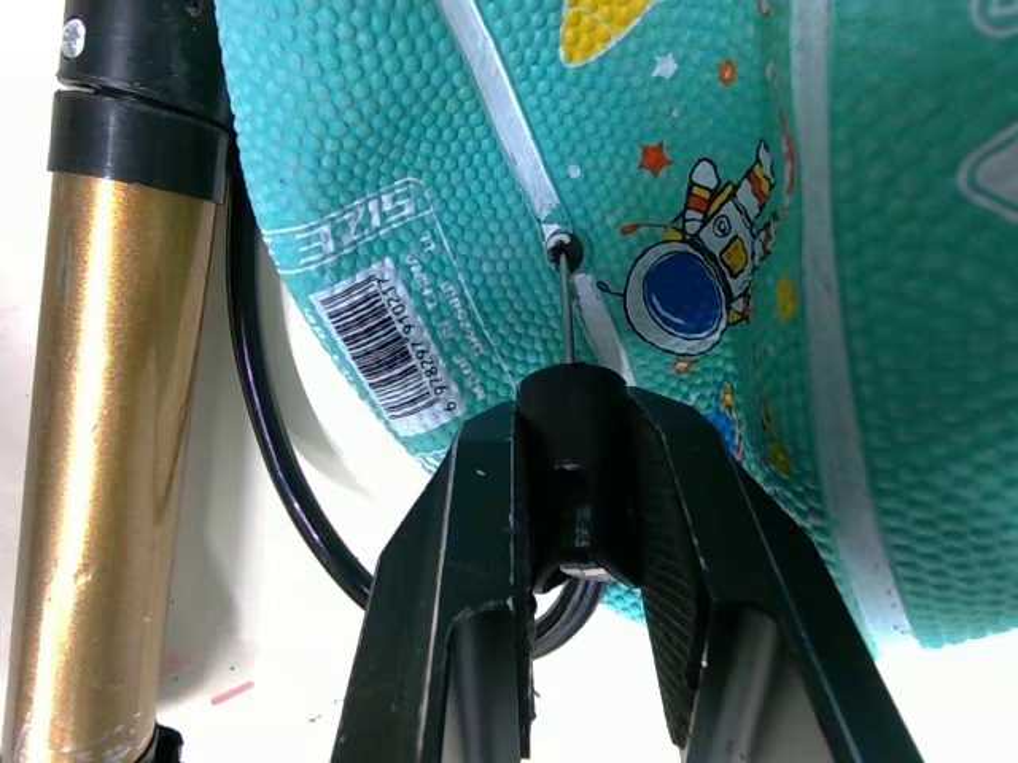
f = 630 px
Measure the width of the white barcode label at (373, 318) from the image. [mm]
15
